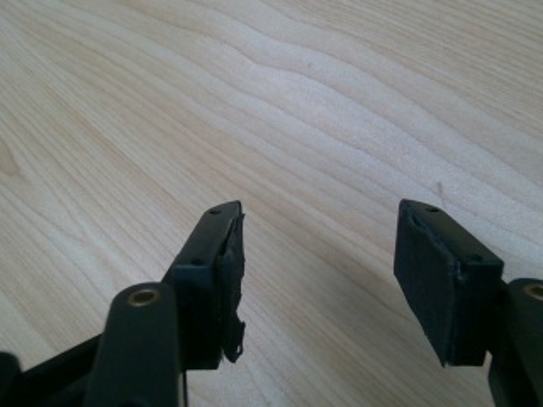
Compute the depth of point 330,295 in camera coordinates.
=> 5.2 in
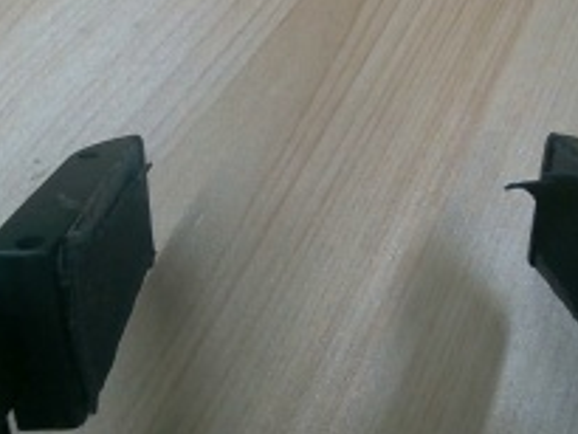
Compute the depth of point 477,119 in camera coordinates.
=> 4.9 in
